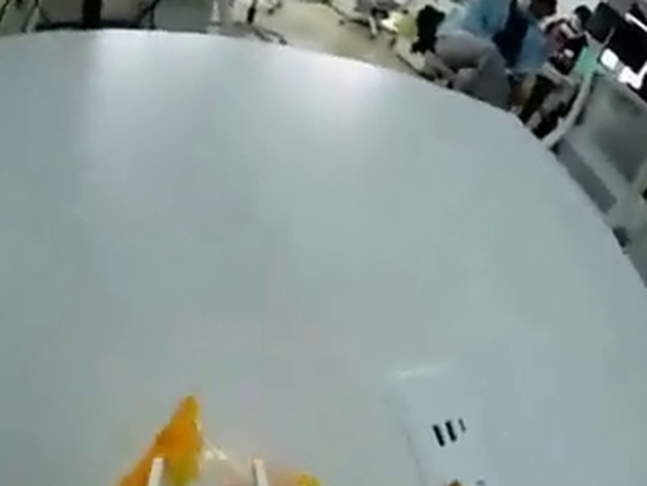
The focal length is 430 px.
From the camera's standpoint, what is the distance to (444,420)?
226 millimetres

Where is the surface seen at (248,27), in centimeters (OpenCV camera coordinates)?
(-39.8, -143.8, 254.5)

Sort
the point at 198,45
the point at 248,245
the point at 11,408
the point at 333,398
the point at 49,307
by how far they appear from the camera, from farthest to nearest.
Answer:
1. the point at 198,45
2. the point at 248,245
3. the point at 333,398
4. the point at 49,307
5. the point at 11,408

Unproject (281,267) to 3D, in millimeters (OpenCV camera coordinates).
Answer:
(-25, 14, 252)

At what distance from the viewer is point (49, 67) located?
322 millimetres

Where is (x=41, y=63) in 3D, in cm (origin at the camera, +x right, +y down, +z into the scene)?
(-25.5, -18.9, 32.3)

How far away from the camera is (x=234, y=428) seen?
175 mm

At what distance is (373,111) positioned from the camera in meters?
0.47

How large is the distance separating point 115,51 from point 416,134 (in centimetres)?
33.9

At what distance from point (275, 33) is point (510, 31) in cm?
154.7

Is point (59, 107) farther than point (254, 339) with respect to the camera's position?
Yes

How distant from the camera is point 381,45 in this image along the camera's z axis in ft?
12.24

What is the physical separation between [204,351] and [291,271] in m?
0.08

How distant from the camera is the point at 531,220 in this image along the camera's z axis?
46.8cm

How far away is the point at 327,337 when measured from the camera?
0.23 metres

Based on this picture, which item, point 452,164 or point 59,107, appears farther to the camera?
point 452,164

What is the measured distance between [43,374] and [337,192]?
0.795 feet

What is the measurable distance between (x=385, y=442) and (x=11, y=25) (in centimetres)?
291.3

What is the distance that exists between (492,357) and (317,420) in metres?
0.15

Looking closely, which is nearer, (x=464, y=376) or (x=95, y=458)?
(x=95, y=458)

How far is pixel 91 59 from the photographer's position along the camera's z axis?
0.35m

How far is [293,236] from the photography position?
0.901 ft

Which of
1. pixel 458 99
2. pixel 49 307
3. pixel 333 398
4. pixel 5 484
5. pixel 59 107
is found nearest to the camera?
pixel 5 484
